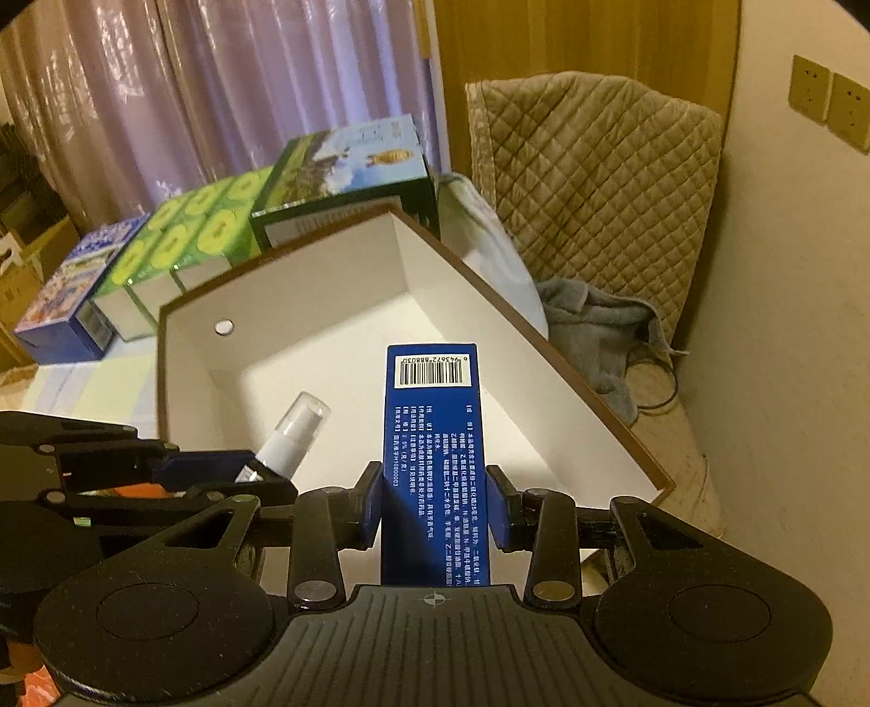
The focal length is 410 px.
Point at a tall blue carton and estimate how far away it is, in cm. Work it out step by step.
Position in the image: (432, 435)
Opposite edges: (383, 465), (483, 464)
Span in pixels = sqrt((483 - 383)**2 + (465 - 464)**2) = 100 px
True span ~ 3.4 cm
Depth = focal length * true span / span in pixels = 410 * 3.4 / 100 = 13.9 cm
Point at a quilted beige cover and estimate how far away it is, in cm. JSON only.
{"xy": [592, 168], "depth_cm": 51.2}
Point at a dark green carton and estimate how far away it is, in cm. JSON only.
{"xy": [348, 174], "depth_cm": 40.5}
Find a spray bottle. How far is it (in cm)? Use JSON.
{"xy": [290, 432], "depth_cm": 18.9}
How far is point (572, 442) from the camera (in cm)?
24.9
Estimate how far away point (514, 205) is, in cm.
55.9
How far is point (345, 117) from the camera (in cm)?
114.0
